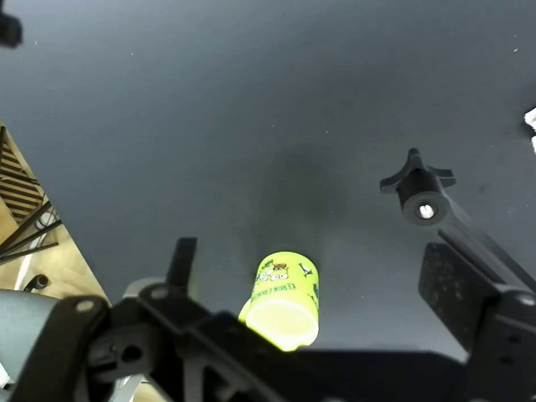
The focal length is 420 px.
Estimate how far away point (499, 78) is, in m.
0.410
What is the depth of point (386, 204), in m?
0.507
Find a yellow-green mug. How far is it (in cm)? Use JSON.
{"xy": [280, 309], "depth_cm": 49.4}
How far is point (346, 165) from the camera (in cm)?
49.0
